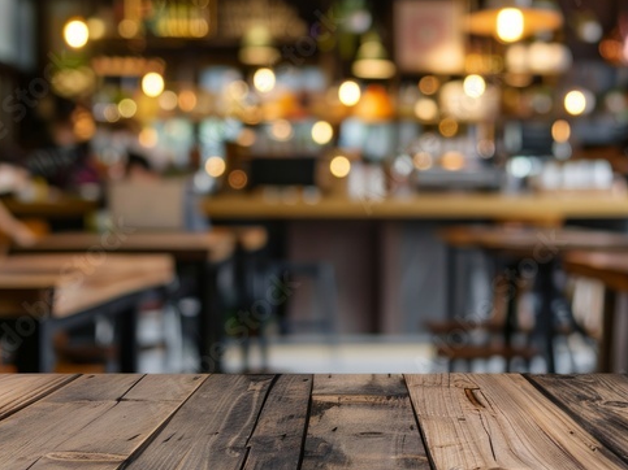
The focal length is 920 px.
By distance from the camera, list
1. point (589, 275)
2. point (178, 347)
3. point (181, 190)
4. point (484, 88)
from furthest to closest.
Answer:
1. point (484, 88)
2. point (178, 347)
3. point (181, 190)
4. point (589, 275)

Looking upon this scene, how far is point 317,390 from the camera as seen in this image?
3.22 feet

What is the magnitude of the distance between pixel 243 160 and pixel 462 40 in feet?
8.18

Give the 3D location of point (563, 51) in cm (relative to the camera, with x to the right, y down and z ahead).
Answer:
(225, -166, 826)

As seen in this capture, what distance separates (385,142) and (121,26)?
8.73 ft

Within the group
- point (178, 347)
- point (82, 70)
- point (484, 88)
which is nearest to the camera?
point (178, 347)

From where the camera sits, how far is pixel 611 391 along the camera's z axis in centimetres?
97

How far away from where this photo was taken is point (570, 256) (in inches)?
101

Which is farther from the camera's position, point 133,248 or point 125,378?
point 133,248

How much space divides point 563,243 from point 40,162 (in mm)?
7167

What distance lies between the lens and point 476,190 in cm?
629

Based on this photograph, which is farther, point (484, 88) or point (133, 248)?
point (484, 88)

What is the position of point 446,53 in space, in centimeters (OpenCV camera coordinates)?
(119, -163, 826)

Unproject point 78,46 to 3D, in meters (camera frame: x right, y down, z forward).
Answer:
(-1.76, -1.42, 6.98)

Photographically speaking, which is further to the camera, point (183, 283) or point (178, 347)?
point (178, 347)

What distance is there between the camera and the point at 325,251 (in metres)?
6.13

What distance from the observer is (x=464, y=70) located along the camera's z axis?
823 cm

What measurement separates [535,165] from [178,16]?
3500 millimetres

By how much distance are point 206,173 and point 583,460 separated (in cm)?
784

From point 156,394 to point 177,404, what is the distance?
2.5 inches

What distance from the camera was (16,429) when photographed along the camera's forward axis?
2.65ft

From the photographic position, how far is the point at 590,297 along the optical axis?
5.89 meters

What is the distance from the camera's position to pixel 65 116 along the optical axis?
390 inches
